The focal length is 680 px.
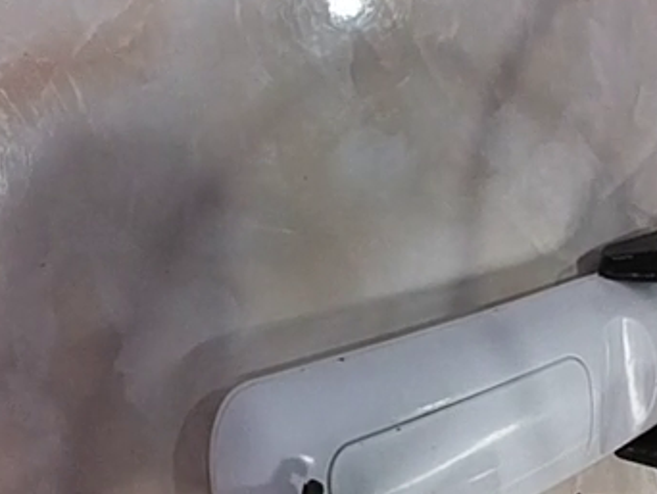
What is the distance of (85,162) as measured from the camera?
4.44 inches

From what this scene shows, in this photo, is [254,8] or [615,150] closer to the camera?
[254,8]

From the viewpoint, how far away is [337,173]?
5.25 inches

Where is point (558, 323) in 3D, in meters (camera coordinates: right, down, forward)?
(0.048, 0.017, 0.136)

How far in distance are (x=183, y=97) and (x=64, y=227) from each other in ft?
0.103

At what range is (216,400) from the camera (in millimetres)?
124

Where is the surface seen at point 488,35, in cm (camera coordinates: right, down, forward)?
(3.6, -4.9, 14.9)

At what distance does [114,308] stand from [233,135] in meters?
0.038

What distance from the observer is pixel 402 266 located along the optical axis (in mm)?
140

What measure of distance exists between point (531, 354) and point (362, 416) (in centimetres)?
3.9

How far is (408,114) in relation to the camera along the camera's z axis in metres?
0.140

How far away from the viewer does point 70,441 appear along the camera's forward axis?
112mm

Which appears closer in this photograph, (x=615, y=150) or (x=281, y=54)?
(x=281, y=54)

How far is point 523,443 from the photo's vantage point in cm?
12.6

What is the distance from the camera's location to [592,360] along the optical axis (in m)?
0.136

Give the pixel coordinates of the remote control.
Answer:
[456,416]

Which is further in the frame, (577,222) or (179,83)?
(577,222)

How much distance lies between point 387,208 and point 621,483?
0.359ft
